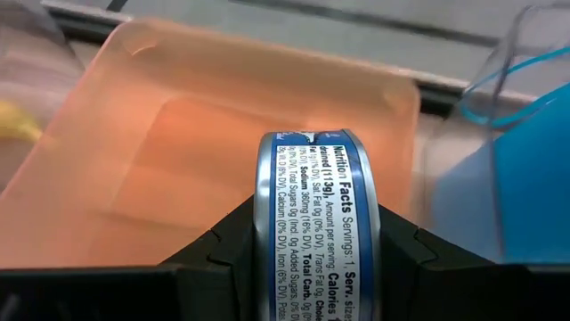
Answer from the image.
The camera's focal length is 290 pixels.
I'd like to know the distance between point (x=80, y=162) and the blue label at (x=319, y=223). Round it. Write numbers in words. sixteen centimetres
Estimate the camera's range to the blue label at (x=319, y=223). Round it. Write numbers in words. eight centimetres
Point (x=80, y=162) — depth? Round it. Write numbers in words. seventeen centimetres
distance camera point (x=508, y=124)
Round it. Write numbers in words. fourteen centimetres
Which of point (x=146, y=86) and point (x=551, y=73) is at the front, depth-wise? point (x=551, y=73)
